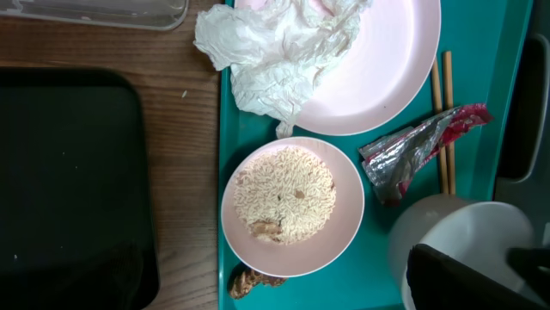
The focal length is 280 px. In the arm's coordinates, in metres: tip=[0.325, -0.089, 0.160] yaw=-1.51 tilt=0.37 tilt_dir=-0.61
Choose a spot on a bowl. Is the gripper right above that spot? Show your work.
Bowl: pixel (289, 261)
Going straight down, the gripper lands at: (234, 168)
Offset right in the image ≈ 0.046 m
Offset up in the image ≈ -0.085 m
Image right, in the arm's axes = (cos(yaw), sin(yaw)) = (cos(-1.51), sin(-1.51)) = (0.061, -0.998)
Image up, in the arm's axes = (-sin(yaw), cos(yaw)) = (0.998, 0.061)
Move = offset right * image right + offset up * image up = 0.046 * (0.061, -0.998) + (-0.085) * (0.998, 0.061) = (-0.082, -0.051) m
Goal = tip + move = (0.325, -0.089) + (-0.082, -0.051) = (0.243, -0.140) m
Distance to move = sqrt((-0.082)^2 + (-0.051)^2) = 0.097 m
Lined up (within 0.02 m)? 0.097 >= 0.02, so no
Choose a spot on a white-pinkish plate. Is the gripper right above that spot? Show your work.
White-pinkish plate: pixel (365, 91)
Going straight down, the gripper lands at: (234, 168)
Offset right in the image ≈ 0.126 m
Offset up in the image ≈ 0.065 m
Image right, in the arm's axes = (cos(yaw), sin(yaw)) = (cos(-1.51), sin(-1.51)) = (0.061, -0.998)
Image up, in the arm's axes = (-sin(yaw), cos(yaw)) = (0.998, 0.061)
Move = offset right * image right + offset up * image up = 0.126 * (0.061, -0.998) + 0.065 * (0.998, 0.061) = (0.073, -0.122) m
Goal = tip + move = (0.325, -0.089) + (0.073, -0.122) = (0.398, -0.211) m
Distance to move = sqrt(0.073^2 + (-0.122)^2) = 0.142 m
Lined up (within 0.02 m)? 0.142 >= 0.02, so no
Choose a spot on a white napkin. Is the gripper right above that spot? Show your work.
White napkin: pixel (281, 43)
Going straight down, the gripper lands at: (234, 168)
Offset right in the image ≈ 0.040 m
Offset up in the image ≈ 0.101 m
Image right, in the arm's axes = (cos(yaw), sin(yaw)) = (cos(-1.51), sin(-1.51)) = (0.061, -0.998)
Image up, in the arm's axes = (-sin(yaw), cos(yaw)) = (0.998, 0.061)
Move = offset right * image right + offset up * image up = 0.040 * (0.061, -0.998) + 0.101 * (0.998, 0.061) = (0.103, -0.034) m
Goal = tip + move = (0.325, -0.089) + (0.103, -0.034) = (0.428, -0.123) m
Distance to move = sqrt(0.103^2 + (-0.034)^2) = 0.108 m
Lined up (within 0.02 m)? 0.108 >= 0.02, so no
